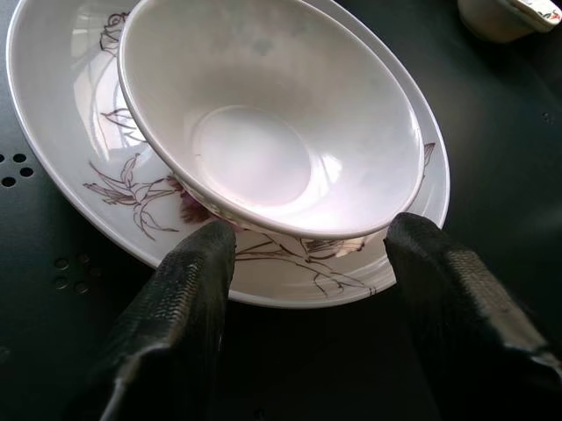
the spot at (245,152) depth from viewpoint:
176 mm
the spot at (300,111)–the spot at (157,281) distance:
151 mm
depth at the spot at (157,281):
68 mm
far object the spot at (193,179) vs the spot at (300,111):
the spot at (300,111)
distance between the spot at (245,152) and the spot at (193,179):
68 mm
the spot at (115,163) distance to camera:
143 mm
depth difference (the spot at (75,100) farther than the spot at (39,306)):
23 mm
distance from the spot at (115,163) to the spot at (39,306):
58 mm
